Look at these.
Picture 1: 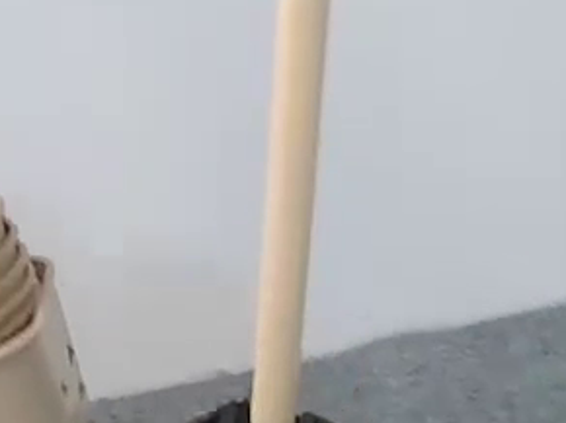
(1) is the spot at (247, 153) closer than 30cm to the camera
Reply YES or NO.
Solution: NO
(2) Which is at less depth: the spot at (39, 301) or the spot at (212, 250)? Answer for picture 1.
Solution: the spot at (39, 301)
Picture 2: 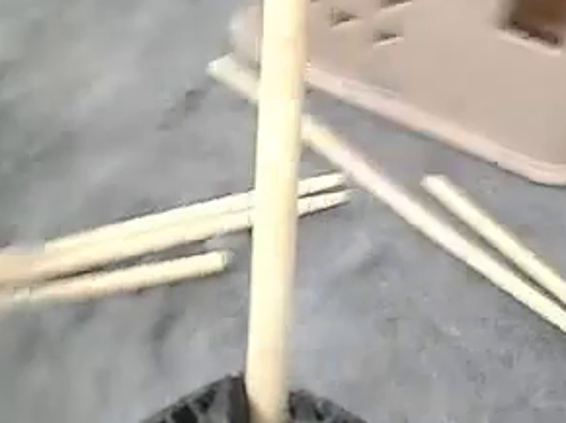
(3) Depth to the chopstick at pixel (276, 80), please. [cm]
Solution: 13.3cm
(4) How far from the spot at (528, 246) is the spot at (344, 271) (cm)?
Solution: 6.3cm
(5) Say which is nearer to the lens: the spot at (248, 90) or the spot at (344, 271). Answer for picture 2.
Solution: the spot at (344, 271)
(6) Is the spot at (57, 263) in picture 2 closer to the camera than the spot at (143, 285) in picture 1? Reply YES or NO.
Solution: YES
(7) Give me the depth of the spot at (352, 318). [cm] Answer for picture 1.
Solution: 53.9cm
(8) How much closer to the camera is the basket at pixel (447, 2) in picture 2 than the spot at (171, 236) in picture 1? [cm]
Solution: 24.0cm
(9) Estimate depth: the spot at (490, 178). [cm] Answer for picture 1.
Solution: 51.4cm
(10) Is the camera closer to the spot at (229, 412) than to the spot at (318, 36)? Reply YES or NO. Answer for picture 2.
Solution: YES
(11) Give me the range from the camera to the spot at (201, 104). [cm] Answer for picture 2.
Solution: 32.8cm
